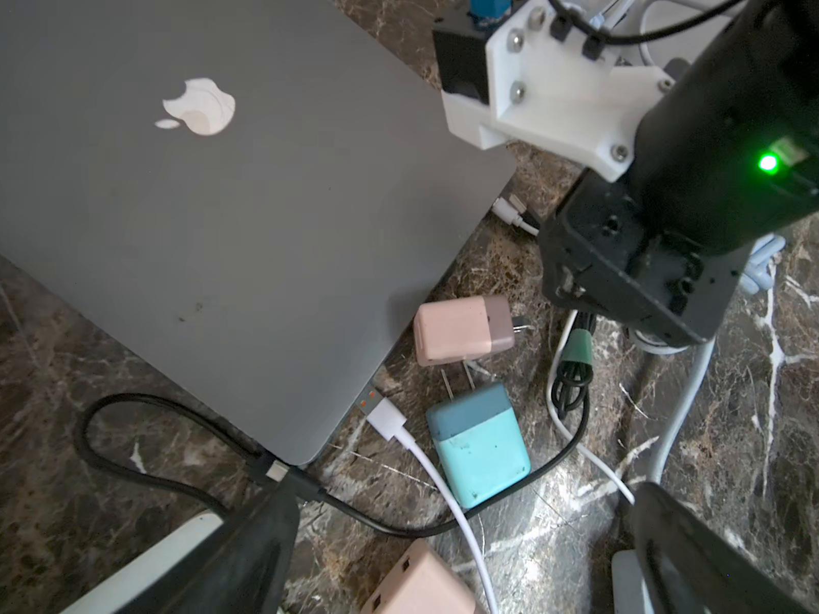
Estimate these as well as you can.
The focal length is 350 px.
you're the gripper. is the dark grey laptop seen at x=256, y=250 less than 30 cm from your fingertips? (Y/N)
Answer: Y
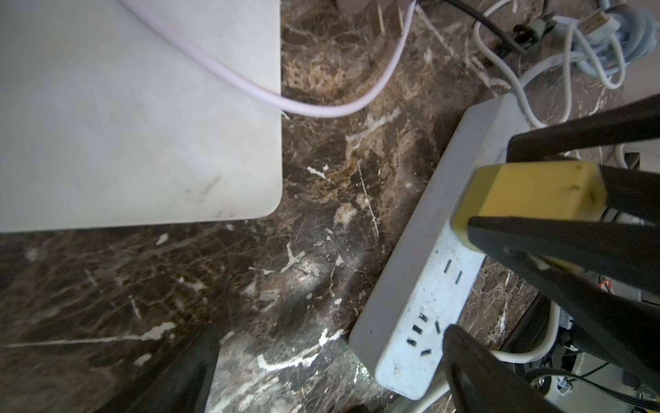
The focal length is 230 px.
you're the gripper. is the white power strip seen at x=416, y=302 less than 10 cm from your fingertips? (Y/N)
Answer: Y
